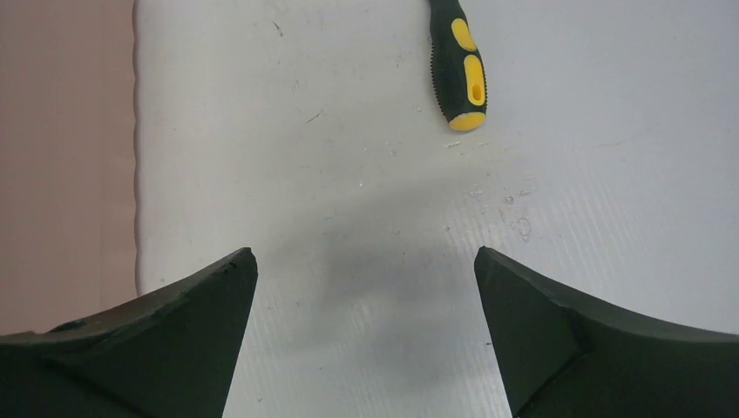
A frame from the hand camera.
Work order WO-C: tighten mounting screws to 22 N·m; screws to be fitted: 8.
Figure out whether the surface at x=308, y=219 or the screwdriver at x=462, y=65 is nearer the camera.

The screwdriver at x=462, y=65.

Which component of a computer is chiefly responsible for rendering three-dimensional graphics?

The graphics processing unit (GPU).

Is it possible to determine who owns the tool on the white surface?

The photo does not show who owns the tool.

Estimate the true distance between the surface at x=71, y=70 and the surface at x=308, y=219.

7.6 in.

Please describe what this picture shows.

Two dark gripper fingers extend over a scuffed white surface on which a tool with a dark and yellow handle lies partly out of view, with a pinkish-brown area along the left side.

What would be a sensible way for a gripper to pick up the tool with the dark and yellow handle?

Grasp it firmly around the handle.

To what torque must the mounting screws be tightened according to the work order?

22 N·m

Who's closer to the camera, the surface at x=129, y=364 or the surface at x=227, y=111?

The surface at x=129, y=364.

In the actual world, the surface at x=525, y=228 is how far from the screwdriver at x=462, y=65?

3.9 in.

